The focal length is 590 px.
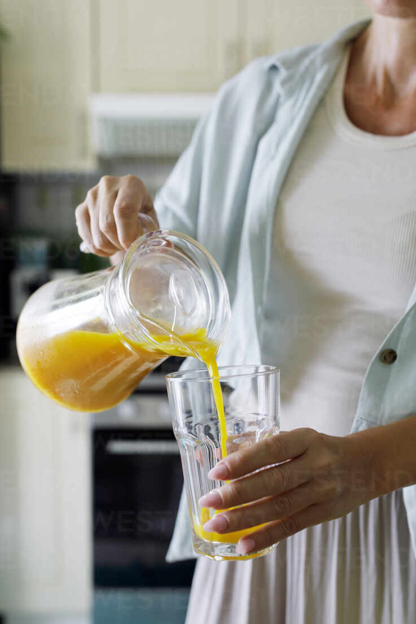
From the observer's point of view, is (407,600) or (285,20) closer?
(407,600)

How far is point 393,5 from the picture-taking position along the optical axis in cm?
56

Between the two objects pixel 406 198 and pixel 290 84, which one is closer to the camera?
pixel 406 198

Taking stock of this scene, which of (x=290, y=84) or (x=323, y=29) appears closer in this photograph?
(x=290, y=84)

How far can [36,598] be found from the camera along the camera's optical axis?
1.65 metres

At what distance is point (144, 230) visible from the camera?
1.85ft

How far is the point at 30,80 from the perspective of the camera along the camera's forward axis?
5.81 ft

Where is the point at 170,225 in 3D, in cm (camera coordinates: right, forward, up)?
(-5, 71, 10)

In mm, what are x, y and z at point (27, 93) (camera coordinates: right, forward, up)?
(-541, 1764, 656)

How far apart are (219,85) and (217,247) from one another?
1.22 metres

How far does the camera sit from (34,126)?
1.77m

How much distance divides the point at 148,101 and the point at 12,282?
677 mm

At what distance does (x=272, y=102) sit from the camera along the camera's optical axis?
0.70 m

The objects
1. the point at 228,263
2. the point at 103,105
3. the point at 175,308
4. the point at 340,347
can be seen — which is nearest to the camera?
the point at 175,308

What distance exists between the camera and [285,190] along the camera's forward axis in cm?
64

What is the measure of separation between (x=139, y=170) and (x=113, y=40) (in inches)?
17.2

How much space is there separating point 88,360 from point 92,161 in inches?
54.3

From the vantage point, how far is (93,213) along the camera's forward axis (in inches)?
22.1

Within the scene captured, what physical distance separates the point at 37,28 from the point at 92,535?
1465 mm

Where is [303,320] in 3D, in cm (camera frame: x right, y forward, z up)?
(10, 63, -1)

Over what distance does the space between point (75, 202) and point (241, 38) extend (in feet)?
2.50

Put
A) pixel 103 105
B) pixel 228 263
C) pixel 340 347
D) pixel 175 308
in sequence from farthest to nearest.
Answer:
pixel 103 105
pixel 228 263
pixel 340 347
pixel 175 308

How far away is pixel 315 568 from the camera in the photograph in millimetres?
579
